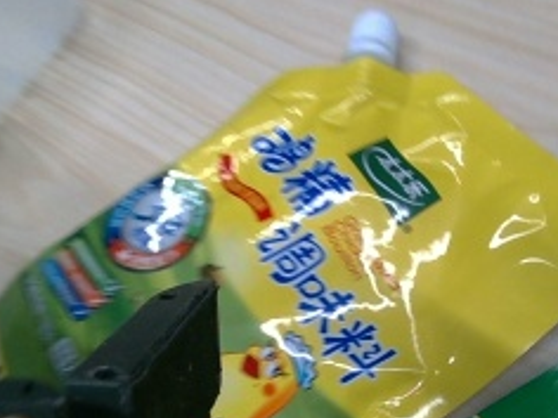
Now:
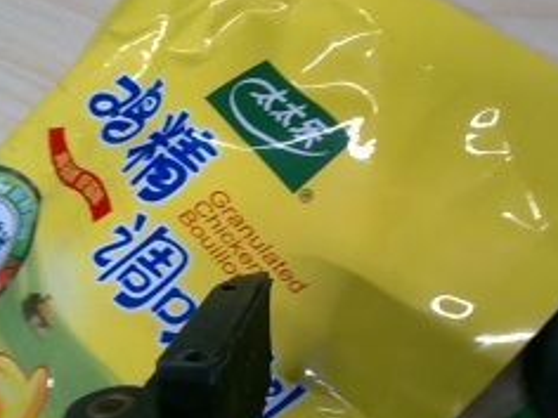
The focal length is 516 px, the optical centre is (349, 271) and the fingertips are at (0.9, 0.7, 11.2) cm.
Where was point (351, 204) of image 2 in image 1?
[437, 239]
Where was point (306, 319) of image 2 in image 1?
[400, 307]
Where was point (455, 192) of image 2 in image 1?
[508, 240]
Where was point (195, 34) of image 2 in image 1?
[340, 112]
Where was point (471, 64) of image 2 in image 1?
[523, 164]
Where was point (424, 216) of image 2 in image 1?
[486, 252]
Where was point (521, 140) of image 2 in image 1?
[553, 215]
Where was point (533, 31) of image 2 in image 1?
out of view
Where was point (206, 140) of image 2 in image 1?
[346, 182]
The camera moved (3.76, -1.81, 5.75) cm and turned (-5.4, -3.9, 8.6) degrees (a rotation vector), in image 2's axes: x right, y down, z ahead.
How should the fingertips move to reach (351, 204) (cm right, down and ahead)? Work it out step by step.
Match in image 1: (437, 239)
Lens distortion: small
With the camera's turn undone = (437, 239) rotated by (5.4, 3.9, -8.6) degrees = (465, 173)
Parallax in x = 465 - 351 = 114 px
Pixels from centre = 465 - 349 = 116 px
Depth = (focal length · move right - pixels from centre · move ahead) / parallax = (516 · 3.76 - 116 · 5.75) / 114 = (1940.16 - 667) / 114 = 1273.16 / 114 = 11.2 cm
Right of the camera = (x - centre x) · depth / focal length = (351 - 349) · 11.2 / 516 = 0.0 cm
Down from the camera = (y - centre y) · depth / focal length = (204 - 271) · 11.2 / 516 = -1.5 cm
Offset = (right, down, depth) - fingertips = (0.0, -1.5, 11.2) - (0.9, 0.7, 11.2) = (-0.9, -2.2, 0.0) cm
Is that point where the fingertips would close? no
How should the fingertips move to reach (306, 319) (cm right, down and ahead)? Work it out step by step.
Match in image 1: (400, 307)
Lens distortion: small
With the camera's turn undone = (400, 307) rotated by (5.4, 3.9, -8.6) degrees = (437, 248)
Parallax in x = 437 - 306 = 131 px
Pixels from centre = 437 - 349 = 88 px
Depth = (focal length · move right - pixels from centre · move ahead) / parallax = (516 · 3.76 - 88 · 5.75) / 131 = (1940.16 - 506) / 131 = 1434.16 / 131 = 10.9 cm
Right of the camera = (x - centre x) · depth / focal length = (306 - 349) · 10.9 / 516 = -0.9 cm
Down from the camera = (y - centre y) · depth / focal length = (319 - 271) · 10.9 / 516 = 1.0 cm
Offset = (right, down, depth) - fingertips = (-0.9, 1.0, 10.9) - (0.9, 0.7, 11.2) = (-1.8, 0.3, -0.3) cm
Is that point where the fingertips would close? yes
